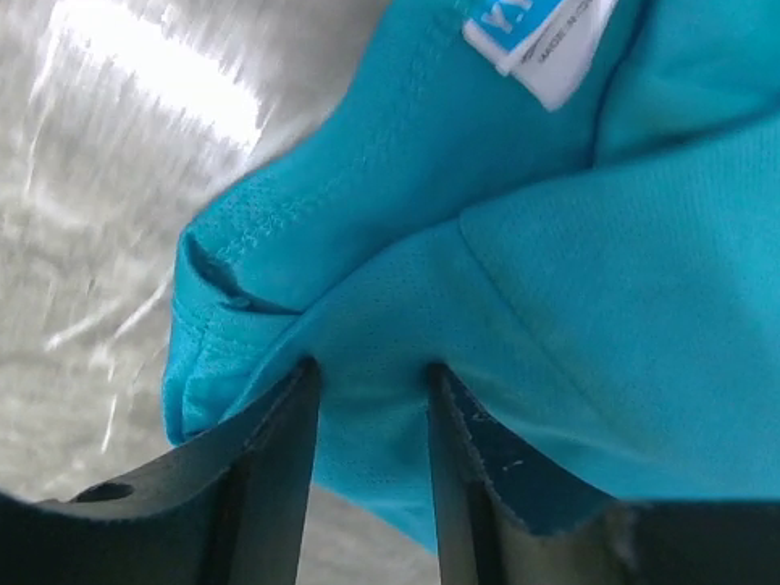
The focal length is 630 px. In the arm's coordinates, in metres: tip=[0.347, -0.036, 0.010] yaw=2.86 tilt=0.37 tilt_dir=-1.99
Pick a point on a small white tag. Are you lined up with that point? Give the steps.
Small white tag: at (540, 25)
Where the gripper would land: (371, 378)
Error right in the image: about 0.030 m
Error up in the image: about 0.077 m
Image right, in the arm's axes = (cos(yaw), sin(yaw)) = (cos(2.86), sin(2.86)) = (-0.961, 0.278)
Image up, in the arm's axes = (-sin(yaw), cos(yaw)) = (-0.278, -0.961)
Move = error right * image right + error up * image up = 0.030 * (-0.961, 0.278) + 0.077 * (-0.278, -0.961) = (-0.050, -0.066) m
Target = tip + move = (0.347, -0.036) + (-0.050, -0.066) = (0.297, -0.102) m
Distance to move = sqrt((-0.050)^2 + (-0.066)^2) = 0.083 m
Lined up (within 0.02 m)? 0.083 >= 0.02, so no
